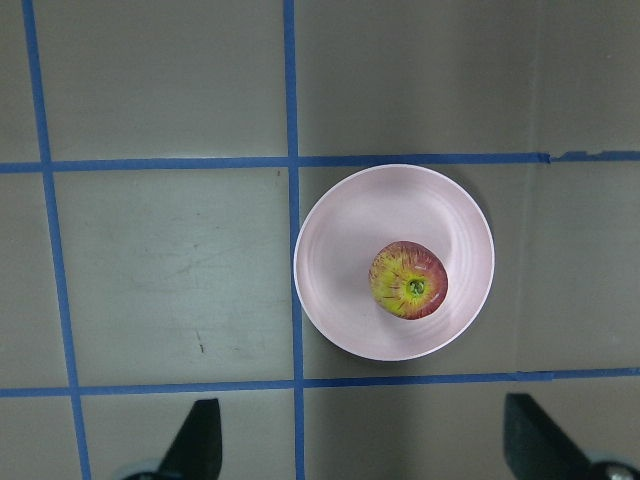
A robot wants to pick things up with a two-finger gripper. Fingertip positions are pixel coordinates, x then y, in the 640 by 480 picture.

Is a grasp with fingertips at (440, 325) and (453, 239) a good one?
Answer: No

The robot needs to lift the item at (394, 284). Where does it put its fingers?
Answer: [[367, 305], [443, 250]]

